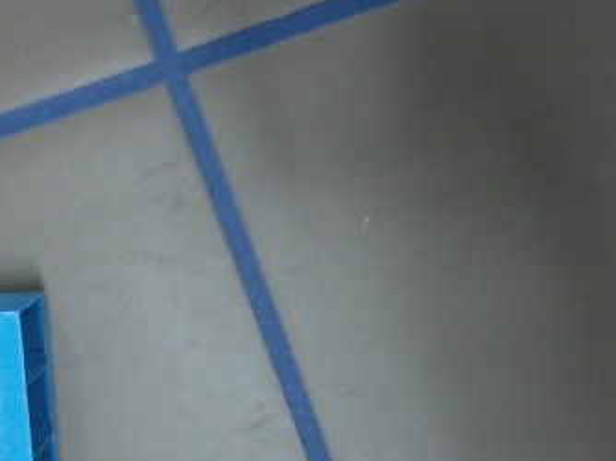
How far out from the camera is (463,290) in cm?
37.2

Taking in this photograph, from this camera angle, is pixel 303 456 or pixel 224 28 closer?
pixel 224 28

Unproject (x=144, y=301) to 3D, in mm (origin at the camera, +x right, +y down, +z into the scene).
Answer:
(-71, 31, 373)

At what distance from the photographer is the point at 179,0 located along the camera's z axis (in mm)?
351

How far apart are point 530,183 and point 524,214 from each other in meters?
0.014

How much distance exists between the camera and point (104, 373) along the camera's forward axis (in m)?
0.378

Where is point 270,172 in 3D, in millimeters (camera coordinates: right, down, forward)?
(-16, -25, 363)

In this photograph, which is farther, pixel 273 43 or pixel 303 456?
pixel 303 456

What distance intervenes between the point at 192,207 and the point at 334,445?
4.87 inches

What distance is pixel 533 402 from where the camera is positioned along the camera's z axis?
0.381 meters

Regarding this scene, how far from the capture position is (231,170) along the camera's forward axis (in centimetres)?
36.3

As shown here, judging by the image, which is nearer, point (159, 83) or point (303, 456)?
point (159, 83)

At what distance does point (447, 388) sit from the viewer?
1.245ft

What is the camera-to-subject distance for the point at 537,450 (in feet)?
1.262

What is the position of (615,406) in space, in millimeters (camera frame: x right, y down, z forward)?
(136, 78, 381)

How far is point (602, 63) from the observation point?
0.355 metres

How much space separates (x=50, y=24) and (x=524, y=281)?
22.8cm

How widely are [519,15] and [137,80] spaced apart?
0.161m

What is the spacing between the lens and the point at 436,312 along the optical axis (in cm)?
37.4

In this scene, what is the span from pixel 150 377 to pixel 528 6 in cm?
22.6
